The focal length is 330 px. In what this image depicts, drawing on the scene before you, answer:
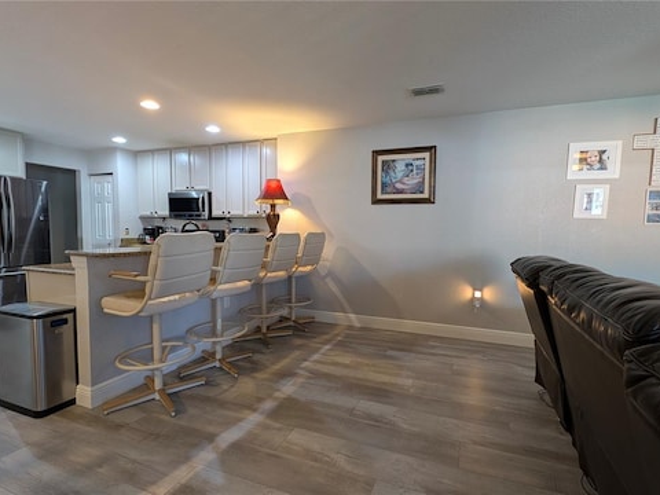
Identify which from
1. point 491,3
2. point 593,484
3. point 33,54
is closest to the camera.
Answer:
point 593,484

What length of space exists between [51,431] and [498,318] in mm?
3646

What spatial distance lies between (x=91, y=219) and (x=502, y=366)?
620 cm

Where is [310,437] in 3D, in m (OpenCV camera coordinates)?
(-0.10, 1.07, 1.86)

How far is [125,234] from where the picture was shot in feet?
17.9

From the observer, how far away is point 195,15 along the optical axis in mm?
1902

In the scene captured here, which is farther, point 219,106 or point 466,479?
point 219,106

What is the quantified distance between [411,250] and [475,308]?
92cm

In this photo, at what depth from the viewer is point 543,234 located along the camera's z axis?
3.16 m

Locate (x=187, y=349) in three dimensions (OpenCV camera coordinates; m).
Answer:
(-1.18, 0.86, 2.84)

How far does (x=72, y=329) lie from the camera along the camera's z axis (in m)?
2.23

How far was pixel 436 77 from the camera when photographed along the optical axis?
2552 mm

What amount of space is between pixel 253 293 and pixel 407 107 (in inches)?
101

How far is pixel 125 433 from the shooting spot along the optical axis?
1931 mm

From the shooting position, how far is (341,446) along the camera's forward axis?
1.79 m

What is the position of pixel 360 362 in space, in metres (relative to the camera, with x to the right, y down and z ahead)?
(0.29, 1.01, 2.88)

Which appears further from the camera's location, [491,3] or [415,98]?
[415,98]

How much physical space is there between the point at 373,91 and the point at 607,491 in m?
2.89

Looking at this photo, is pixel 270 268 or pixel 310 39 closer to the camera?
pixel 310 39

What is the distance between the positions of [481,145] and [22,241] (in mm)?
5462

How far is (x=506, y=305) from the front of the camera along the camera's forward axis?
3.31m

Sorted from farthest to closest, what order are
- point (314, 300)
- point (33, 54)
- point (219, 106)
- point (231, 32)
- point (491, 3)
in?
point (314, 300), point (219, 106), point (33, 54), point (231, 32), point (491, 3)

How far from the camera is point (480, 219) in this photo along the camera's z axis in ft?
11.1
